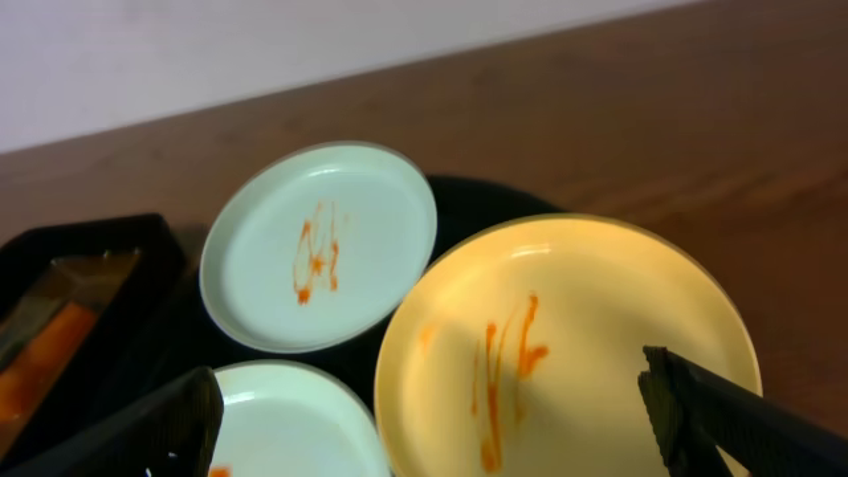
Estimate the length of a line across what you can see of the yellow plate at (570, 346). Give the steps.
Real size: about 18.5 cm
Opposite edges: (382, 345), (751, 345)
Size in pixels = 751 - 382 = 369 px
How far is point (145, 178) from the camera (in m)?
0.506
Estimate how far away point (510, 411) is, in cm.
22.5
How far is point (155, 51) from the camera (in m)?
0.564
